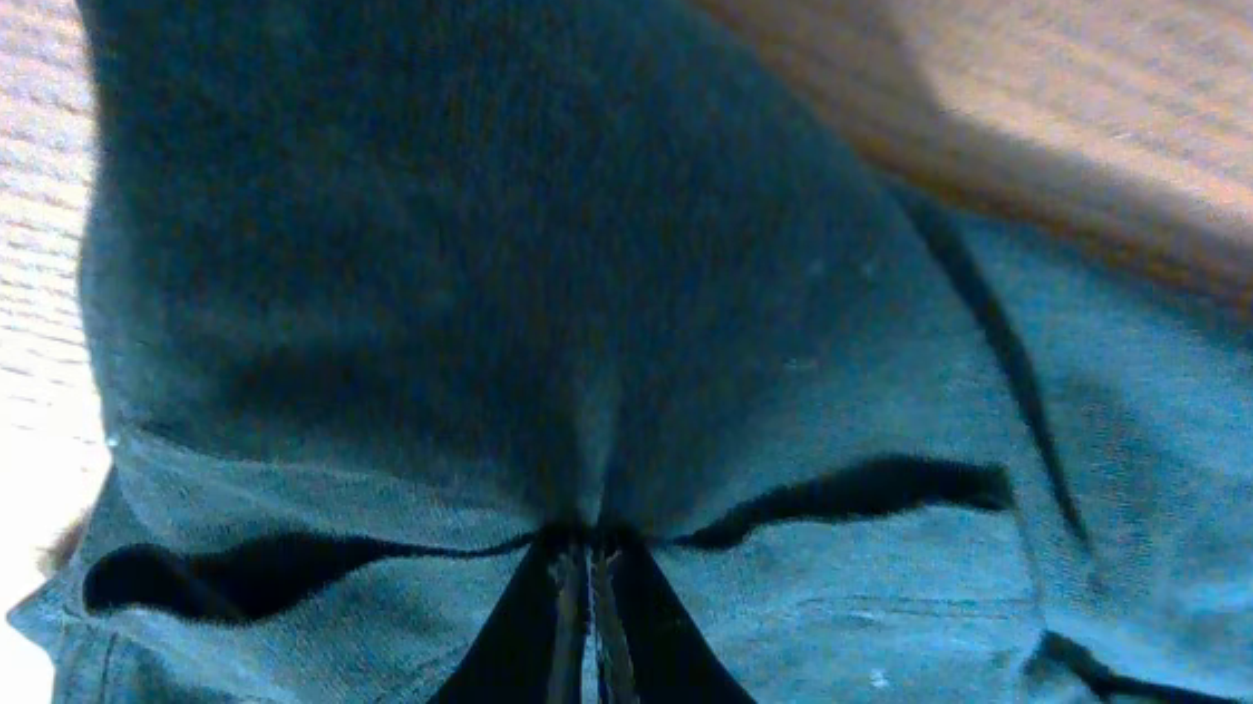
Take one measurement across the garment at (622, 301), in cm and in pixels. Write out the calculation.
Actual size ≈ 14.7 cm
Opposite edges: (82, 301), (1205, 303)
Size in pixels = √((1205 - 82)² + (303 - 301)²) = 1123 px
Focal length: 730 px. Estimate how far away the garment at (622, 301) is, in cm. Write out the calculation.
Distance from the camera = focal length · actual size / size in pixels = 730 · 14.7 / 1123 = 9.6 cm
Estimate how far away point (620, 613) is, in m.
0.07
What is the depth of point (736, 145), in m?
0.08
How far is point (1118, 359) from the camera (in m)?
0.09
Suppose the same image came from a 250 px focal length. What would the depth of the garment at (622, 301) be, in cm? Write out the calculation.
Distance from the camera = focal length · actual size / size in pixels = 250 · 14.7 / 1123 = 3.3 cm
